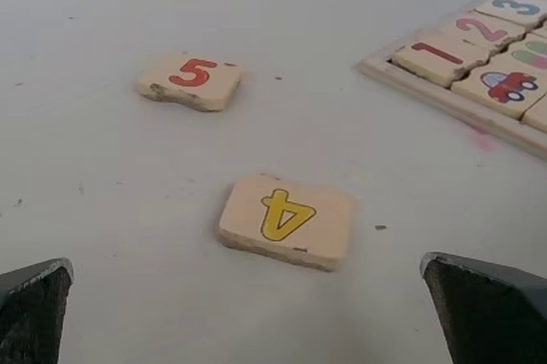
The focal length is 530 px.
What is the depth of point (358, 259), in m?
0.143
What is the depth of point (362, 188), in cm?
16.4
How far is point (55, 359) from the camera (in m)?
0.093
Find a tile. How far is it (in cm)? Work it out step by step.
Location: (287, 220)
Edges: (226, 207), (349, 233)
Size in pixels = √((349 - 226)² + (233 - 207)²) = 126 px
True size ≈ 3.4 cm
Distance = focal length · true size / size in pixels = 530 · 3.4 / 126 = 14.3 cm
